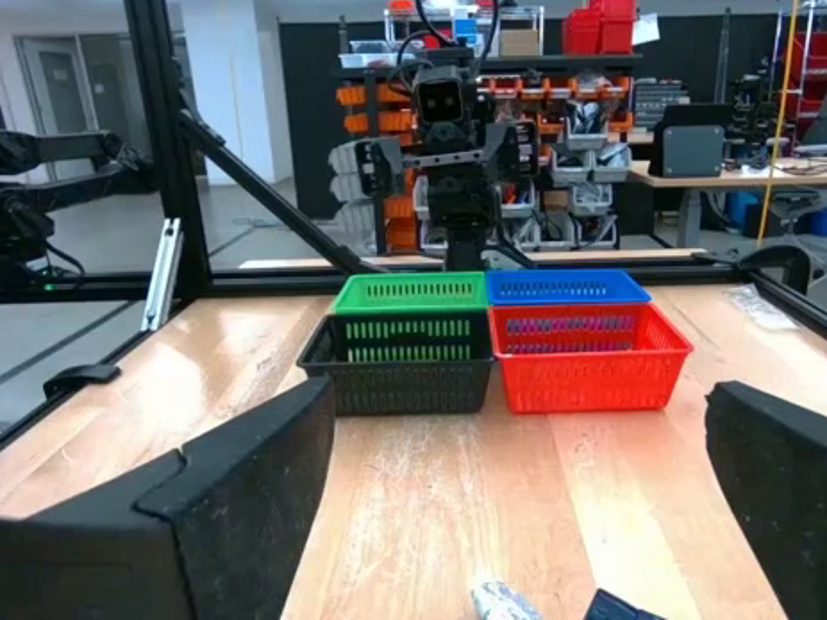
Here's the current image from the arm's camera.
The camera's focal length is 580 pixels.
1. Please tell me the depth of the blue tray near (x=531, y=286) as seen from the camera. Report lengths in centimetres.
60.7 centimetres.
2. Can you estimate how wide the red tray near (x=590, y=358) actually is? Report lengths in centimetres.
13.9 centimetres.
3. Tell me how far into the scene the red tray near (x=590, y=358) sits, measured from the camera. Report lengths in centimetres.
42.9 centimetres.
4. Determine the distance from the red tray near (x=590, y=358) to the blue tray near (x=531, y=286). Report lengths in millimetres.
188 millimetres.
